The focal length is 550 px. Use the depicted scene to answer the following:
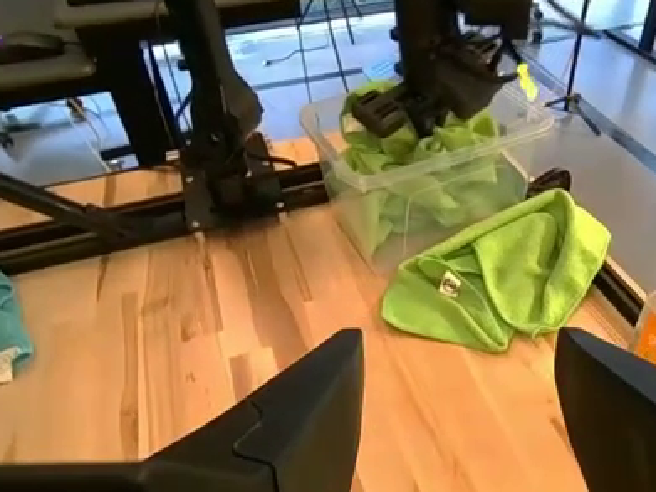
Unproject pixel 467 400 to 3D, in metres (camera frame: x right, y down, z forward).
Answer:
(0.132, 0.146, 0.498)

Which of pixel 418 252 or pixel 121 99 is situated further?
pixel 121 99

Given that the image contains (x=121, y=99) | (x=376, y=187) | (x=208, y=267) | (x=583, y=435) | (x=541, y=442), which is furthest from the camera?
(x=121, y=99)

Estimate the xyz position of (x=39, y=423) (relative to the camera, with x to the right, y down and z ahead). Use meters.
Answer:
(-0.264, 0.166, 0.549)

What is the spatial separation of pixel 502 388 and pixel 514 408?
0.024 meters

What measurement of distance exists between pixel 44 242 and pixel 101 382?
25.5cm

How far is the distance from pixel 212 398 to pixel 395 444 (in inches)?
7.22

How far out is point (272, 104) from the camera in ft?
9.543

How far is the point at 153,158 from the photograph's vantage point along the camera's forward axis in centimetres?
111.6

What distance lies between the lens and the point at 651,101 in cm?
259.9

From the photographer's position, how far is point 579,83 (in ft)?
9.299

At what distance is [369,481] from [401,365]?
0.122 meters

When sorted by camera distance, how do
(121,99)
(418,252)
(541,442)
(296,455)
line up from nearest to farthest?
1. (296,455)
2. (541,442)
3. (418,252)
4. (121,99)

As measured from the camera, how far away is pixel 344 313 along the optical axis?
1.979 feet

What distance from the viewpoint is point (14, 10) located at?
1.271m

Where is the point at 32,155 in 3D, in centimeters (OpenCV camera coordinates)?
(-134.2, -41.7, 276.1)

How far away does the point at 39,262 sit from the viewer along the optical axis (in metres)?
0.724

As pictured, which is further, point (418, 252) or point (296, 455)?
point (418, 252)

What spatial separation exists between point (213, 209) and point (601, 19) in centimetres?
360.8

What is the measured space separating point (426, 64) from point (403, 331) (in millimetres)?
275

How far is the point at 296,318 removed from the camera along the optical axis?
1.997 ft

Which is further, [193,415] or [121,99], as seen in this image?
[121,99]

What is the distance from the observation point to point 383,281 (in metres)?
0.634
